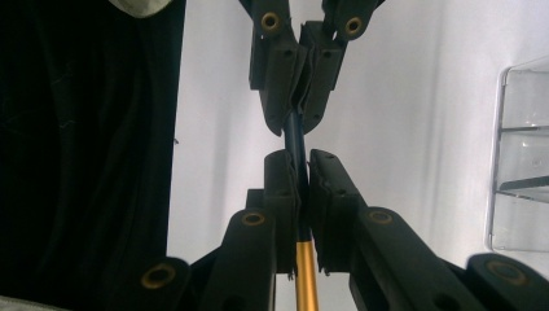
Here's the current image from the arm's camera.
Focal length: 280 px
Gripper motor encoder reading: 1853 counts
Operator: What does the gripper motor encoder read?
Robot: The gripper motor encoder reads 1853 counts.
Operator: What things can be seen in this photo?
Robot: Black gripper fingers, a thin dark stick with a gold section, a black cloth-like area, and a clear plastic container on a pale surface.
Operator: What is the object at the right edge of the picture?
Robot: A clear plastic container
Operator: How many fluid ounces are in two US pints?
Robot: Two US pints hold 32 US fluid ounces.
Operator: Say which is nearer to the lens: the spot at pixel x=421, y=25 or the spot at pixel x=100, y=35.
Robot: the spot at pixel x=421, y=25
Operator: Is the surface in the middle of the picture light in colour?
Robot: Yes, it is pale.
